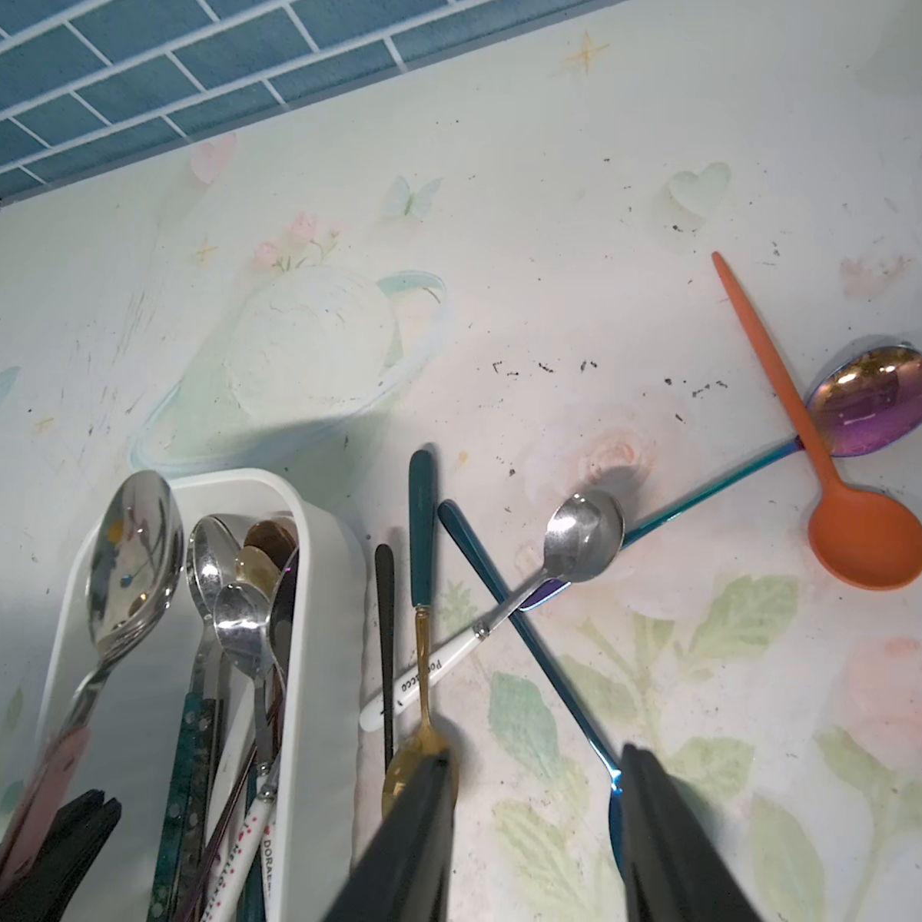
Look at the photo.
Q1. So if I just push forward from here, do I pass within 4 cm of the silver spoon near 585,529? Format: JSON
A1. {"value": false}

Q2. Find: distance between gripper tips and the orange spoon near 866,535. Report lengths in cm. Round it. Format: JSON
A2. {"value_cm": 20}

Q3. How deep is the silver spoon near 585,529 relative to the fingertips, in the gripper's pointing direction, in cm? Round it. Format: JSON
A3. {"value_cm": 15}

